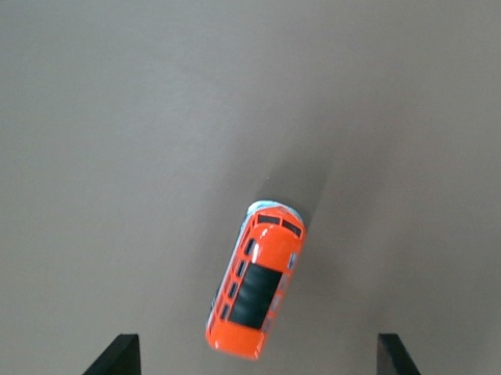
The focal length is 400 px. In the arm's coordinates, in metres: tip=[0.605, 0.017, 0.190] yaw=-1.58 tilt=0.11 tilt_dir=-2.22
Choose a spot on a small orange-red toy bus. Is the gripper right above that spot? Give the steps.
Small orange-red toy bus: at (271, 239)
Spot straight below the gripper: (254, 243)
Gap right in the picture ≈ 0.013 m
Gap up in the picture ≈ 0.003 m
Picture right, in the arm's axes = (cos(yaw), sin(yaw)) = (cos(-1.58), sin(-1.58)) = (-0.009, -1.000)
Picture up, in the arm's axes = (-sin(yaw), cos(yaw)) = (1.000, -0.009)
Move = gap right × picture right + gap up × picture up = 0.013 × (-0.009, -1.000) + 0.003 × (1.000, -0.009) = (0.003, -0.013) m
New position = tip + move = (0.605, 0.017) + (0.003, -0.013) = (0.608, 0.004) m
Length of the move = √(0.003² + (-0.013)²) = 0.013 m
Lined up (within 0.02 m)? 0.013 < 0.02, so yes
